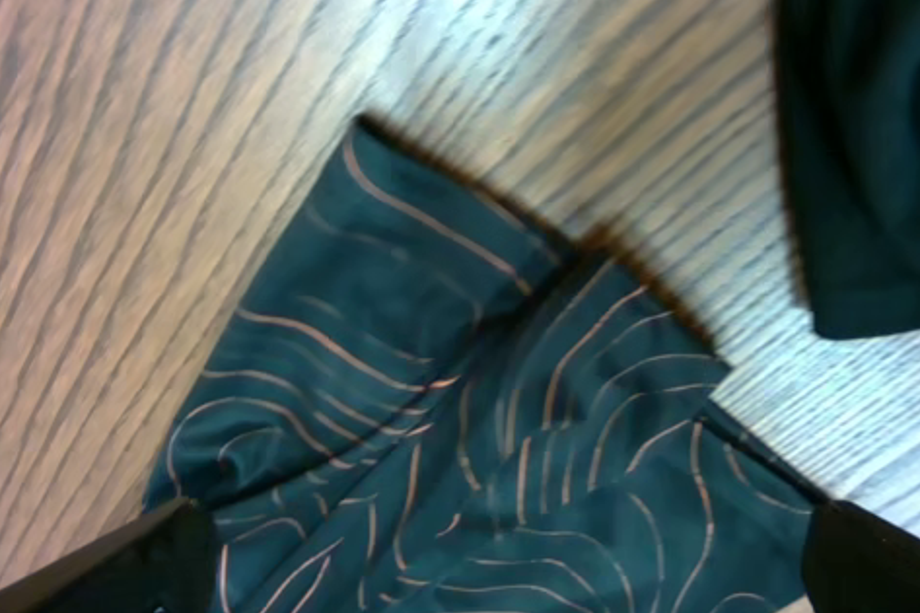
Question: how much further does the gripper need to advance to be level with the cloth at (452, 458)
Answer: Roughly 3.4 in.

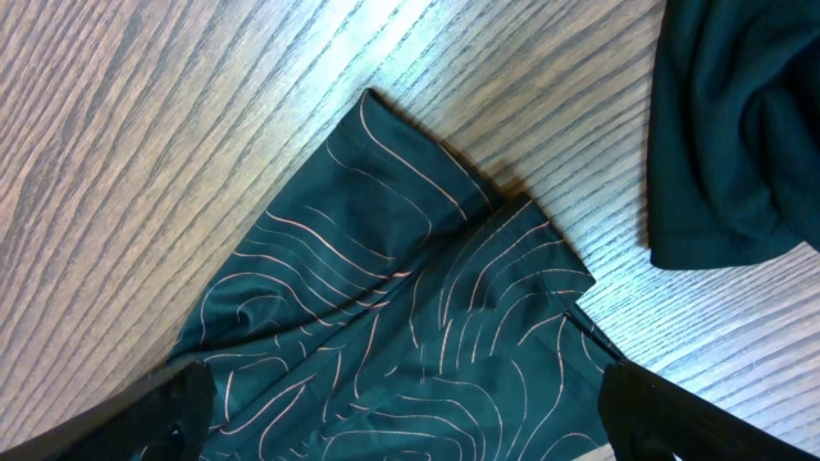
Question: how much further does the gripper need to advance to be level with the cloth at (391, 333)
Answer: Roughly 3.4 in.

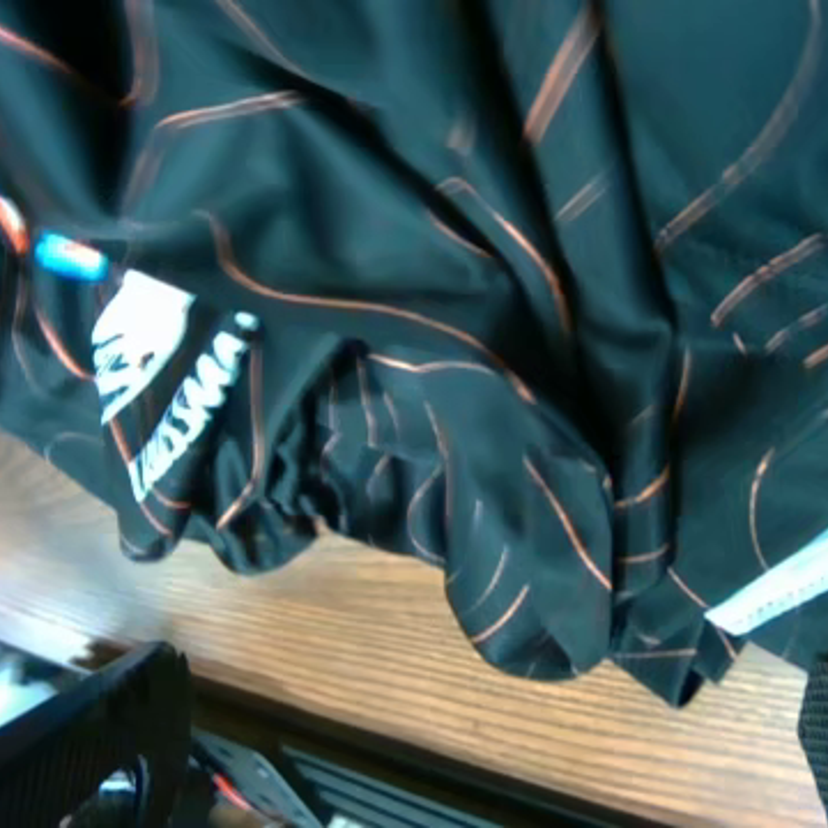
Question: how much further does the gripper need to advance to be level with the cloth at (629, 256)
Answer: Roughly 1.8 in.

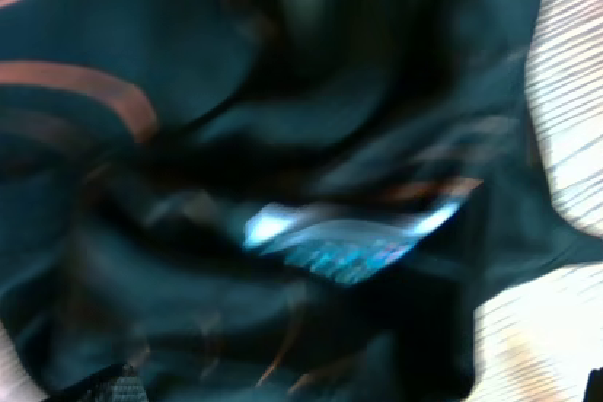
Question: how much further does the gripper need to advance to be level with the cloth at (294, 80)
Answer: Roughly 2.6 in.

